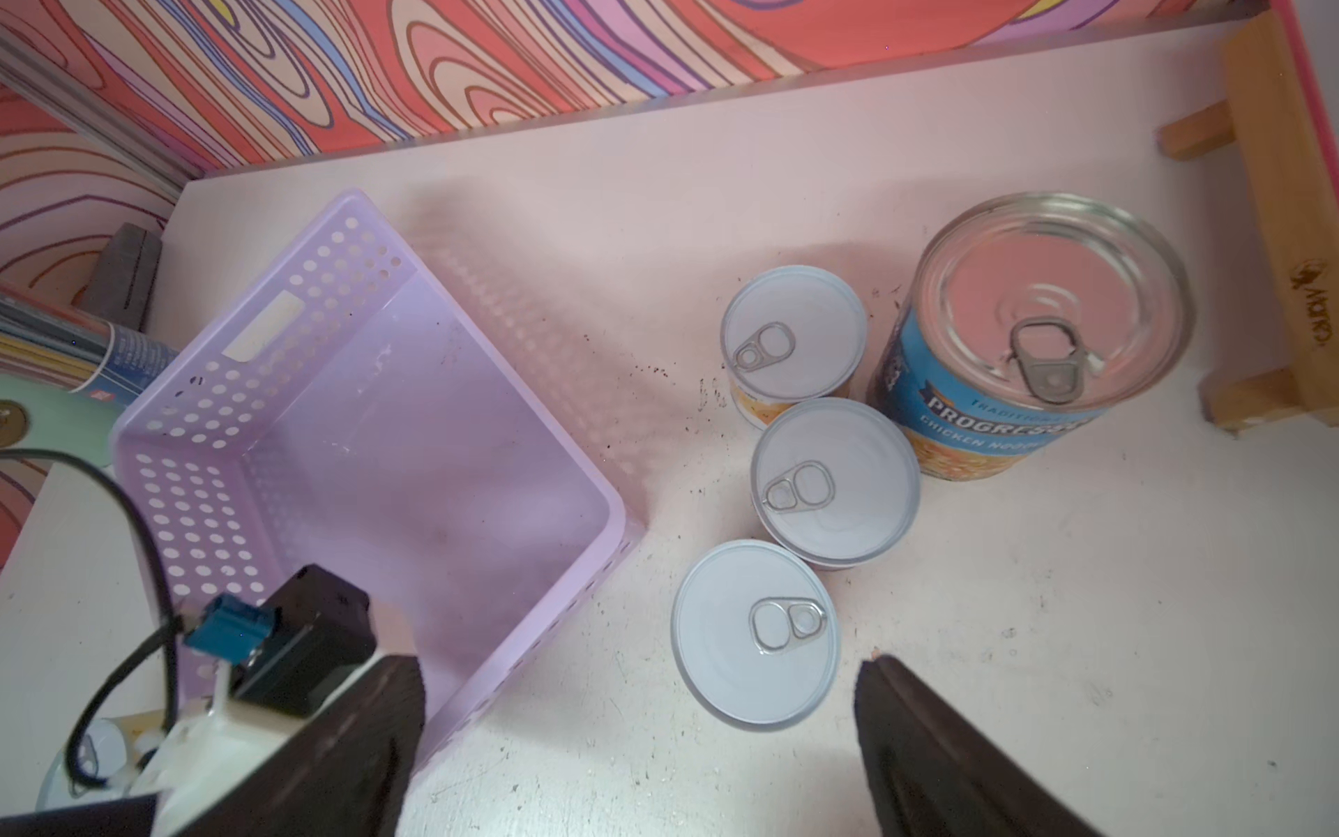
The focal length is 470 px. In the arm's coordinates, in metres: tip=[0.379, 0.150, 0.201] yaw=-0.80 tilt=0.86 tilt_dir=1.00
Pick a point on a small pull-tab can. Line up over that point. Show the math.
Small pull-tab can: at (763, 634)
Spot straight below the gripper: (722, 643)
Offset right in the picture ≈ 0.019 m
Offset up in the picture ≈ 0.004 m
Picture right, in the arm's axes = (cos(yaw), sin(yaw)) = (cos(-0.80), sin(-0.80)) = (0.697, -0.717)
Picture up, in the arm's axes = (-sin(yaw), cos(yaw)) = (0.717, 0.697)
Move = offset right × picture right + offset up × picture up = 0.019 × (0.697, -0.717) + 0.004 × (0.717, 0.697) = (0.016, -0.011) m
New position = tip + move = (0.379, 0.150) + (0.016, -0.011) = (0.395, 0.139) m
Distance to move = √(0.016² + (-0.011)²) = 0.019 m
Already lined up (within 0.02 m)? 0.019 < 0.02, so yes
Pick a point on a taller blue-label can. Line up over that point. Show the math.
Taller blue-label can: at (1029, 340)
Spot straight below the gripper: (722, 643)
Offset right in the picture ≈ 0.128 m
Offset up in the picture ≈ 0.103 m
Picture right, in the arm's axes = (cos(yaw), sin(yaw)) = (cos(-0.80), sin(-0.80)) = (0.697, -0.717)
Picture up, in the arm's axes = (-sin(yaw), cos(yaw)) = (0.717, 0.697)
Move = offset right × picture right + offset up × picture up = 0.128 × (0.697, -0.717) + 0.103 × (0.717, 0.697) = (0.163, -0.020) m
New position = tip + move = (0.379, 0.150) + (0.163, -0.020) = (0.542, 0.130) m
Distance to move = √(0.163² + (-0.020)²) = 0.164 m
Already lined up (within 0.02 m)? 0.164 ≥ 0.02, so no
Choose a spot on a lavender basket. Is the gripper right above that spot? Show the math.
Lavender basket: at (406, 435)
Spot straight below the gripper: (722, 643)
Offset right in the picture ≈ -0.252 m
Offset up in the picture ≈ 0.134 m
Picture right, in the arm's axes = (cos(yaw), sin(yaw)) = (cos(-0.80), sin(-0.80)) = (0.697, -0.717)
Picture up, in the arm's axes = (-sin(yaw), cos(yaw)) = (0.717, 0.697)
Move = offset right × picture right + offset up × picture up = -0.252 × (0.697, -0.717) + 0.134 × (0.717, 0.697) = (-0.080, 0.274) m
New position = tip + move = (0.379, 0.150) + (-0.080, 0.274) = (0.299, 0.424) m
Distance to move = √((-0.080)² + 0.274²) = 0.285 m
Lined up (within 0.02 m)? 0.285 ≥ 0.02, so no
